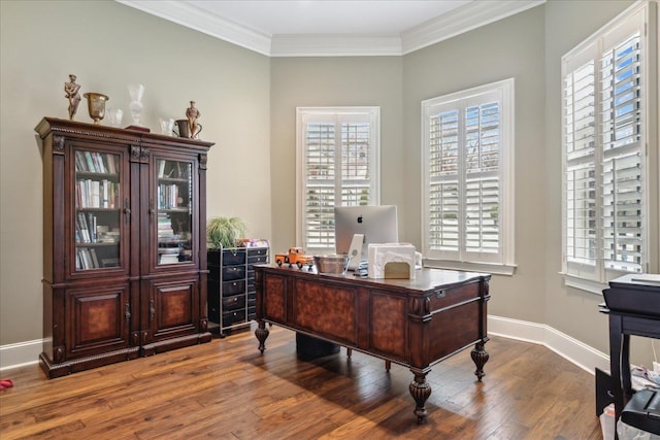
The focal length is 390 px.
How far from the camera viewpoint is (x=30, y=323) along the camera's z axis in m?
3.28

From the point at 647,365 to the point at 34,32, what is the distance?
5.29 m

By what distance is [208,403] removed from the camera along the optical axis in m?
2.56

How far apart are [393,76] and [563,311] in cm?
329

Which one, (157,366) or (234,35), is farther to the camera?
(234,35)

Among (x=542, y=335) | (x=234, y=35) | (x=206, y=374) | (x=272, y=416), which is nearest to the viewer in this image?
(x=272, y=416)

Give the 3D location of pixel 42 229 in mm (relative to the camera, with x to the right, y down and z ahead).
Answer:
(-2472, 80, 3334)

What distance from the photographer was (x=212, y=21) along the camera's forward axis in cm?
447

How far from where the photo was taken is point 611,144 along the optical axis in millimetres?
2844

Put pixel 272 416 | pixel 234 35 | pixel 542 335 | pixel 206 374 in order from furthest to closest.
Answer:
pixel 234 35, pixel 542 335, pixel 206 374, pixel 272 416

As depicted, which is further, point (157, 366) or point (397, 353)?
point (157, 366)

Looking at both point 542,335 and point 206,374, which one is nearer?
point 206,374

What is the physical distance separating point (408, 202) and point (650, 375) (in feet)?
9.87

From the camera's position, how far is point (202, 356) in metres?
3.48

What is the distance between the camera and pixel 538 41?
3.79m

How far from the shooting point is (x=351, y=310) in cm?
271

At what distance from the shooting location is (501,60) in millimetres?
4066

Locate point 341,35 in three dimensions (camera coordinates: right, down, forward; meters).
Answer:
(0.15, -2.33, 4.89)

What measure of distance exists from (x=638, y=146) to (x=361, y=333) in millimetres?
2226

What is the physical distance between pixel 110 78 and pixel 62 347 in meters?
2.46

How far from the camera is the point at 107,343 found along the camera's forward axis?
3279mm

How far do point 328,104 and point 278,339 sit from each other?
9.65 feet

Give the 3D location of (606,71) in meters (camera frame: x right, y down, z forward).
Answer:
(2.06, -1.11, 2.88)
